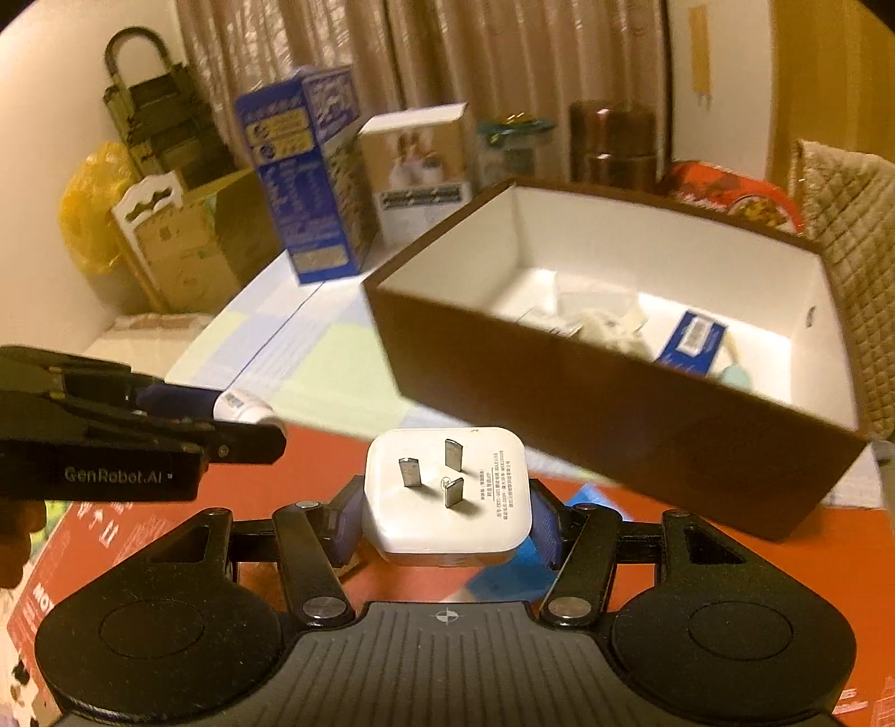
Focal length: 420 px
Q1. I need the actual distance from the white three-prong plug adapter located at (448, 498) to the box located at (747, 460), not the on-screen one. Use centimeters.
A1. Around 17.9 cm, point to point.

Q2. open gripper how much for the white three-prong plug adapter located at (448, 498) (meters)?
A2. It's about 0.049 m across.

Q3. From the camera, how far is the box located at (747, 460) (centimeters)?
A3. Approximately 18.5 cm.

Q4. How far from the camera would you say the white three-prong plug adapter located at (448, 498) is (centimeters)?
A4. Maybe 11.7 cm.

